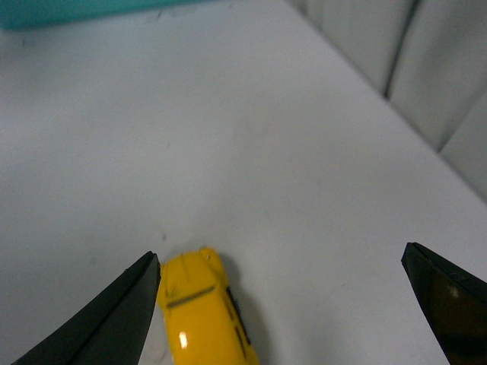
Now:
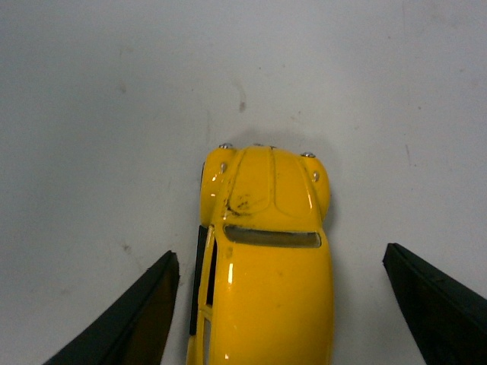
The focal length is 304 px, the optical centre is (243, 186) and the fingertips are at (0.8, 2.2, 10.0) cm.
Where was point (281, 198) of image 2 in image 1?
[191, 277]
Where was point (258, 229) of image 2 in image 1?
[184, 298]
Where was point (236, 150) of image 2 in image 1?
[163, 264]
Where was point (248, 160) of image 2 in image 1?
[170, 266]
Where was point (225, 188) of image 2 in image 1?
[163, 285]
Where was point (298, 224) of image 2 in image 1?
[204, 285]
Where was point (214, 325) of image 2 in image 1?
[173, 354]
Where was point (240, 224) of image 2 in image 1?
[174, 300]
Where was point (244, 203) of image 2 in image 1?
[174, 288]
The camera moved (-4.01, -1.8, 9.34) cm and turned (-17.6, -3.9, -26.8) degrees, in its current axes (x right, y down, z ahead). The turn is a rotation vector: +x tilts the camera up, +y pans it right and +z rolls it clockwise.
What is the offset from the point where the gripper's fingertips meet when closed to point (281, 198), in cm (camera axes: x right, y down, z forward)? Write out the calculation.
Same point in image 1: (191, 277)
Lens distortion: small
With the camera's turn undone = (191, 277) rotated by (17.6, 3.9, 26.8) degrees = (200, 157)
Disparity in x = 200 - 281 = -81 px
Pixels from centre = 200 - 243 = -43 px
Depth = (focal length * move right - pixels from centre * move ahead) / disparity = (304 * (-4.01) - (-43) * 9.34) / (-81) = (-1219.04 - (-401.62)) / (-81) = -817.42 / (-81) = 10.1 cm
Right of the camera = (x - centre x) * depth / focal length = (281 - 243) * 10.1 / 304 = 1.3 cm
Down from the camera = (y - centre y) * depth / focal length = (198 - 186) * 10.1 / 304 = 0.4 cm
Offset = (right, down, depth) - fingertips = (1.3, 0.4, 10.1) - (0.8, 2.2, 10.0) = (0.5, -1.8, 0.1) cm
Between the fingers? maybe
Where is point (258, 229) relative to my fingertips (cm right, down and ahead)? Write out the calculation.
Same point in image 1: (184, 298)
Lens distortion: small
With the camera's turn undone = (184, 298) rotated by (17.6, 3.9, 26.8) degrees = (186, 171)
Disparity in x = 186 - 258 = -72 px
Pixels from centre = 186 - 243 = -57 px
Depth = (focal length * move right - pixels from centre * move ahead) / disparity = (304 * (-4.01) - (-57) * 9.34) / (-72) = (-1219.04 - (-532.38)) / (-72) = -686.66 / (-72) = 9.5 cm
Right of the camera = (x - centre x) * depth / focal length = (258 - 243) * 9.5 / 304 = 0.5 cm
Down from the camera = (y - centre y) * depth / focal length = (229 - 186) * 9.5 / 304 = 1.3 cm
Offset = (right, down, depth) - fingertips = (0.5, 1.3, 9.5) - (0.8, 2.2, 10.0) = (-0.3, -0.9, -0.5) cm
Between the fingers? maybe
